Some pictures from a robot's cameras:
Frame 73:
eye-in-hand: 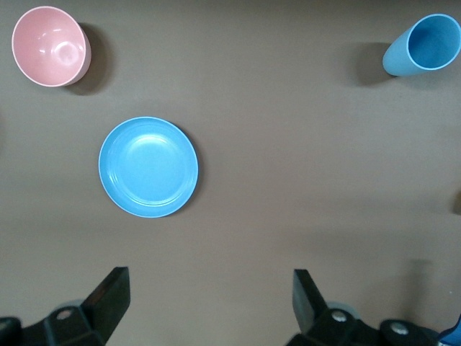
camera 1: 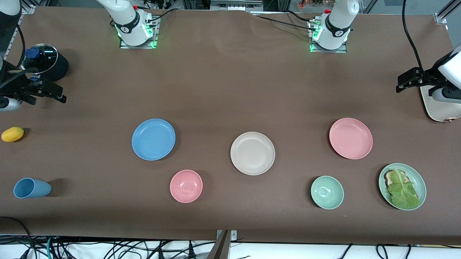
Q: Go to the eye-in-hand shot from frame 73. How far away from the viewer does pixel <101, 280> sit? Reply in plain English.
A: Pixel <101, 280> has a depth from the camera of 60.9 cm.
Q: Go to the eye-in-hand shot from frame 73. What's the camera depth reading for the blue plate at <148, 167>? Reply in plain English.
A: Seen from the camera, the blue plate at <148, 167> lies at a depth of 56.2 cm.
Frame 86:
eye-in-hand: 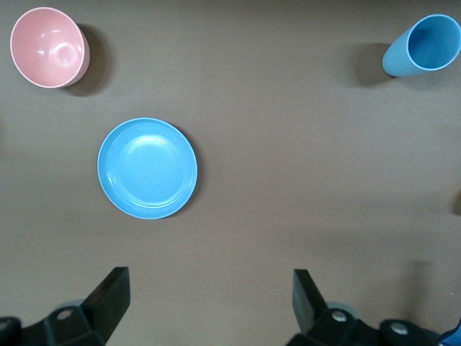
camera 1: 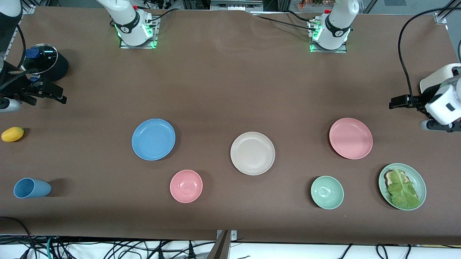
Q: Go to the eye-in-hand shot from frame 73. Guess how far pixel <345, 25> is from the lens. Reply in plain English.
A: From where the picture was taken, pixel <345, 25> is about 50.2 cm away.
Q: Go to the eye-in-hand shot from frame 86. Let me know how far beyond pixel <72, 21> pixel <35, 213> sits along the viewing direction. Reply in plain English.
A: From the viewpoint, pixel <35, 213> is farther than pixel <72, 21> by approximately 10.9 cm.
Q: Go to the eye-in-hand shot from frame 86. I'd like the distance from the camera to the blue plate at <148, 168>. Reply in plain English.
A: The depth of the blue plate at <148, 168> is 55.9 cm.
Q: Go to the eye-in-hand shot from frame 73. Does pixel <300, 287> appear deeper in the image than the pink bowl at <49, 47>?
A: no
